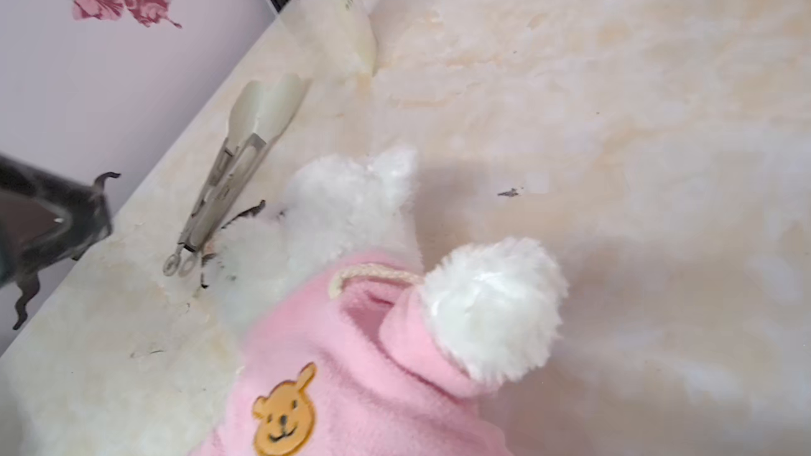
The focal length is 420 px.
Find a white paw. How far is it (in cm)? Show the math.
Position in the image: (494, 288)
Endpoints: (435, 341), (561, 273)
Size in the image = sqrt((561 - 435)^2 + (341 - 273)^2) = 143 px
Real size: about 4.4 cm
Distance from the camera = focal length * real size / size in the image = 420 * 4.4 / 143 = 12.9 cm
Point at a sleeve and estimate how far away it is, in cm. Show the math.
Position in the image: (407, 341)
Endpoints: (391, 308), (466, 399)
Size in the image = sqrt((466 - 391)^2 + (399 - 308)^2) = 118 px
Real size: about 4.1 cm
Distance from the camera = focal length * real size / size in the image = 420 * 4.1 / 118 = 14.6 cm
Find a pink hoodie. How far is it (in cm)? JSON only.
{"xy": [354, 437], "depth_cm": 14.8}
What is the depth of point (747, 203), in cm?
21.2
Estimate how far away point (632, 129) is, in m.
0.27
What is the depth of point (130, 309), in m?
0.45
